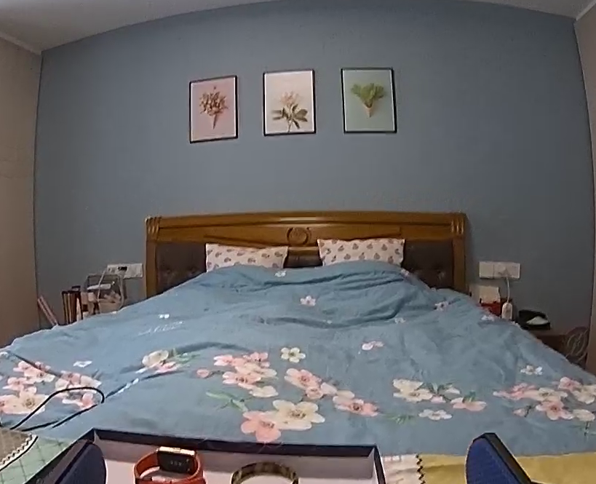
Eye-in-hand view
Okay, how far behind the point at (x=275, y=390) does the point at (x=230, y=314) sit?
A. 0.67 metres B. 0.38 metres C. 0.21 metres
A. 0.67 metres
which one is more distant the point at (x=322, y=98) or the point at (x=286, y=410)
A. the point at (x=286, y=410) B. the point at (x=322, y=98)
B. the point at (x=322, y=98)
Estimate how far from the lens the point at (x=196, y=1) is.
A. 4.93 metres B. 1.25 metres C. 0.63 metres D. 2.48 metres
D. 2.48 metres
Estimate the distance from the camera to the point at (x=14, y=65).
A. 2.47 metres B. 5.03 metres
A. 2.47 metres
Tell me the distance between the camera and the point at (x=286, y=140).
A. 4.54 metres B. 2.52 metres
B. 2.52 metres
